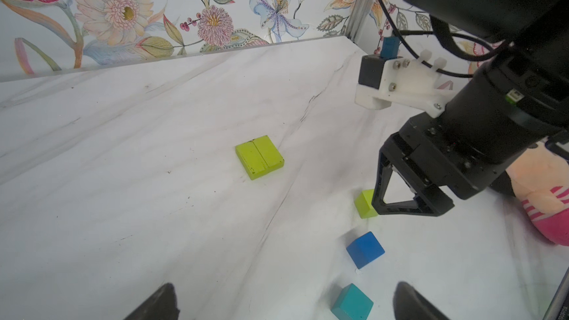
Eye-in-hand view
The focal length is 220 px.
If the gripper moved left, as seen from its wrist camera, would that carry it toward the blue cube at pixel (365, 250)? no
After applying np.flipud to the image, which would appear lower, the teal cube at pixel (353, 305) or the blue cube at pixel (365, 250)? the blue cube
